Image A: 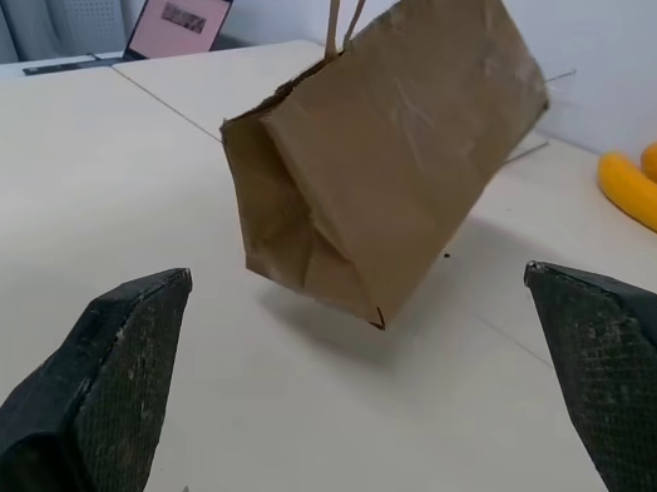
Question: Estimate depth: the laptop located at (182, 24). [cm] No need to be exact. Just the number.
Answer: 109

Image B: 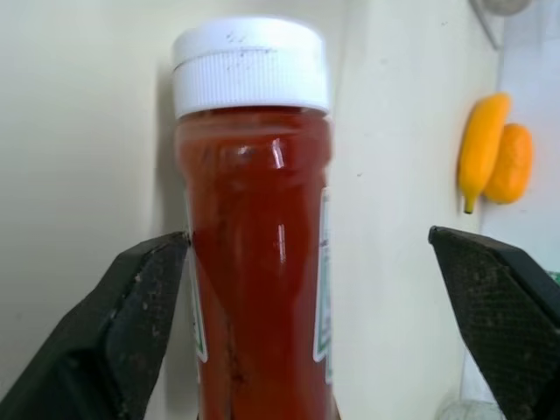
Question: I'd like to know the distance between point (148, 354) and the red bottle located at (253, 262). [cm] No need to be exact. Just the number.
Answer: 3

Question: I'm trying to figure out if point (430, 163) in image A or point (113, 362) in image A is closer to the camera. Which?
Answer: point (113, 362) in image A

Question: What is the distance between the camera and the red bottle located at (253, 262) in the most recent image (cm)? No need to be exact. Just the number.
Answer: 9

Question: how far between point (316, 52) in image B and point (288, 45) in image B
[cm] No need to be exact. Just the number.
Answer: 1

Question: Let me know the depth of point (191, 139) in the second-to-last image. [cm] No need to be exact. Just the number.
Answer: 55

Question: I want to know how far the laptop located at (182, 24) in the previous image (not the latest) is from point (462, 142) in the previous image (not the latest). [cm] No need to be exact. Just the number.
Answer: 99

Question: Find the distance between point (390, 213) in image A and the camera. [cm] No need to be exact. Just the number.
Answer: 27

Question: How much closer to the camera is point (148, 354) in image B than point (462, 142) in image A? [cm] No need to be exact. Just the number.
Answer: 24

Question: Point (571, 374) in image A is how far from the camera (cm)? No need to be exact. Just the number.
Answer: 9

